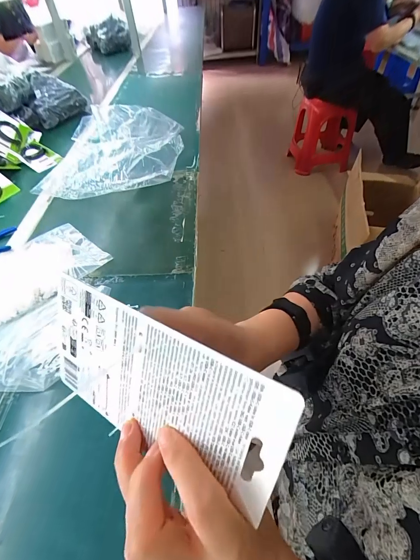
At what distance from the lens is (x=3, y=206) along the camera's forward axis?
2.528 ft

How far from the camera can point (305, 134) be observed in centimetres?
212.4

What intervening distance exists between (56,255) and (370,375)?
59.5cm

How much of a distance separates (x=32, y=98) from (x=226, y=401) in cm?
136.6

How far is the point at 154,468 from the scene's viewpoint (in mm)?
152

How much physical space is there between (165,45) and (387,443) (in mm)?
2665

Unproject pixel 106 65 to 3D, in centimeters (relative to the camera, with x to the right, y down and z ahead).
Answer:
(-80.9, -167.3, 212.3)

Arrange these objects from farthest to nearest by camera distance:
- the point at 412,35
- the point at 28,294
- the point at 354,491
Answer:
1. the point at 412,35
2. the point at 28,294
3. the point at 354,491

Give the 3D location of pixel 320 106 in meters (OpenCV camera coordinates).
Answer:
(0.728, -1.145, 1.799)

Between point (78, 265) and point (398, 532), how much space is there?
586 mm

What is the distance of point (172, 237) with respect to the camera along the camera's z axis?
0.616 m

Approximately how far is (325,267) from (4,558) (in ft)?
1.710

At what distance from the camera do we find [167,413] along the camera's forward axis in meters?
0.164

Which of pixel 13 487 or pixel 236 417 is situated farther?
pixel 13 487

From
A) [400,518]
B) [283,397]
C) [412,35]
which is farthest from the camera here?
[412,35]

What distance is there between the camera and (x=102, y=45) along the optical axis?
1900 mm

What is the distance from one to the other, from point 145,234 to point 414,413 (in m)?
0.560

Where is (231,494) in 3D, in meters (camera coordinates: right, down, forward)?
(0.012, 0.121, 0.154)

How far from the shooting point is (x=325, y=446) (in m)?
0.281

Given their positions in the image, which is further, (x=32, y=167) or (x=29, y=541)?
(x=32, y=167)

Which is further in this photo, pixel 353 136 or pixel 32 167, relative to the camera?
pixel 353 136

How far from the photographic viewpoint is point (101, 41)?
74.15 inches

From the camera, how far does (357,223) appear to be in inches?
42.44
